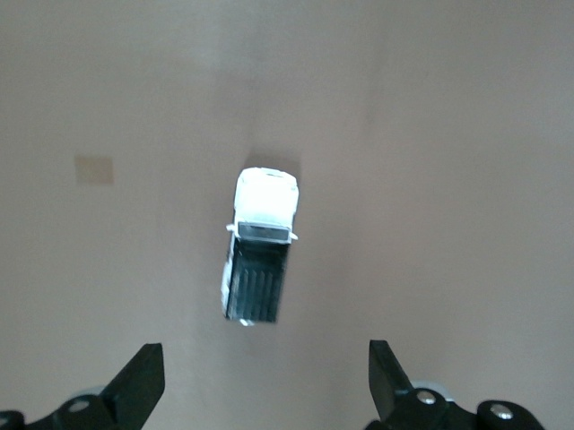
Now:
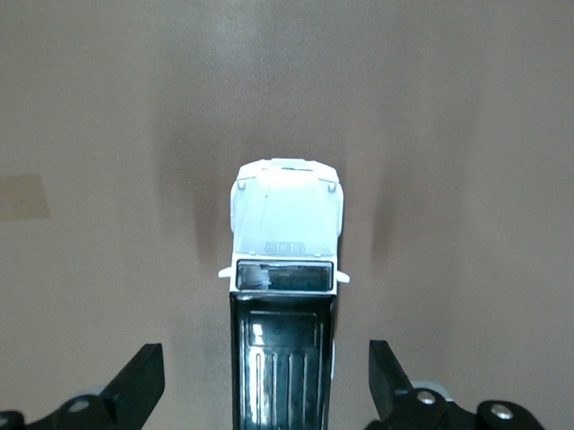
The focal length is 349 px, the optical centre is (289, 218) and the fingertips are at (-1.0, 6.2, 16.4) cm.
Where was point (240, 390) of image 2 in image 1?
[235, 288]
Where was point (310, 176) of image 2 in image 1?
[282, 180]
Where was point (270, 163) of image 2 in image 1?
[260, 170]
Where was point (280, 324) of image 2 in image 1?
[259, 255]
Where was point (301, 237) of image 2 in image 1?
[273, 213]
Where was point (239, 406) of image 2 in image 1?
[230, 298]
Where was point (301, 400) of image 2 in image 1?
[265, 299]
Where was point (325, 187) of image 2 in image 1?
[289, 187]
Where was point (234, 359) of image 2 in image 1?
[232, 272]
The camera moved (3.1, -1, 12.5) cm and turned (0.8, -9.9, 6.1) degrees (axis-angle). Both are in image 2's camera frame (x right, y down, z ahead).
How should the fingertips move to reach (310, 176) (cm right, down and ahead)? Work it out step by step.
In image 1: (282, 180)
Lens distortion: small
With the camera's turn undone = (282, 180) rotated by (-0.8, 9.9, -6.1) degrees = (339, 182)
Parallax in x = 339 - 310 = 29 px
Pixels from centre = 339 - 289 = 50 px
Depth = (focal length * move right - pixels from centre * move ahead) / parallax = (349 * 3.1 - 50 * 12.5) / 29 = (1081.9 - 625) / 29 = 456.9 / 29 = 15.8 cm
Right of the camera = (x - centre x) * depth / focal length = (310 - 289) * 15.8 / 349 = 1.0 cm
Down from the camera = (y - centre y) * depth / focal length = (176 - 218) * 15.8 / 349 = -1.9 cm
From the fingertips = (right, down, depth) - fingertips = (1.0, -1.9, 15.8) - (-1.0, 6.2, 16.4) = (2.0, -8.1, -0.6) cm
Would closing now pinch that exact spot? no
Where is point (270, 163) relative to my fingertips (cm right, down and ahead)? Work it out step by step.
In image 1: (260, 170)
Lens distortion: small
With the camera's turn undone = (260, 170) rotated by (-0.8, 9.9, -6.1) degrees = (316, 175)
Parallax in x = 316 - 270 = 46 px
Pixels from centre = 316 - 289 = 27 px
Depth = (focal length * move right - pixels from centre * move ahead) / parallax = (349 * 3.1 - 27 * 12.5) / 46 = (1081.9 - 337.5) / 46 = 744.4 / 46 = 16.2 cm
Right of the camera = (x - centre x) * depth / focal length = (270 - 289) * 16.2 / 349 = -0.9 cm
Down from the camera = (y - centre y) * depth / focal length = (163 - 218) * 16.2 / 349 = -2.6 cm
From the fingertips = (right, down, depth) - fingertips = (-0.9, -2.6, 16.2) - (-1.0, 6.2, 16.4) = (0.1, -8.8, -0.2) cm
Would closing now pinch that exact spot? no
